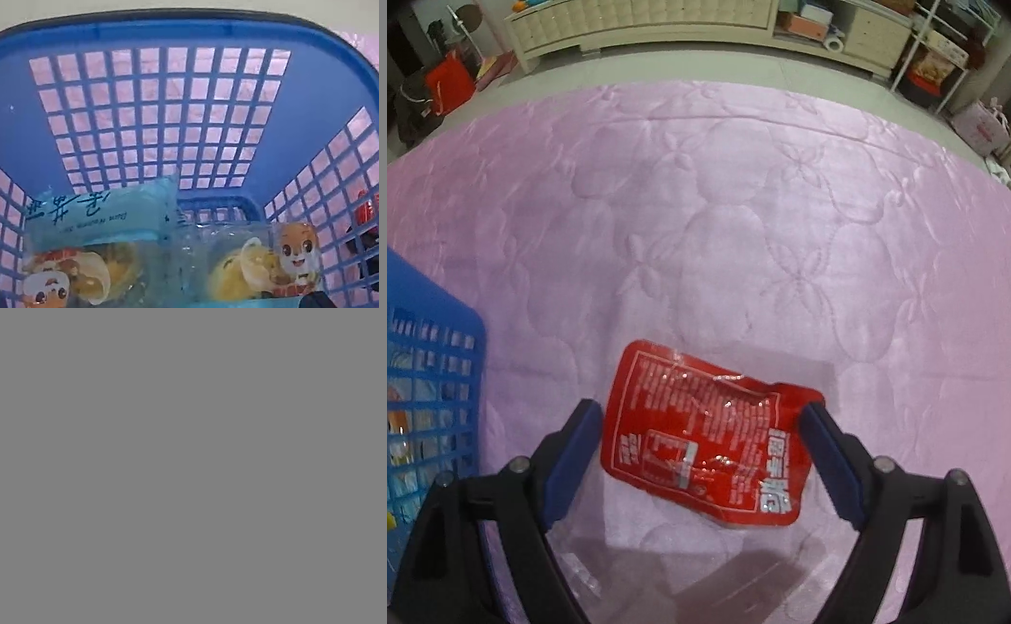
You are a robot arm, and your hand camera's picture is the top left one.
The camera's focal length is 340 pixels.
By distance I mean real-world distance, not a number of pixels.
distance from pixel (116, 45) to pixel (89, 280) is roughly 0.102 meters
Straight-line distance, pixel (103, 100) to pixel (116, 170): 0.054 meters.
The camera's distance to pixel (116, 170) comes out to 0.193 meters.
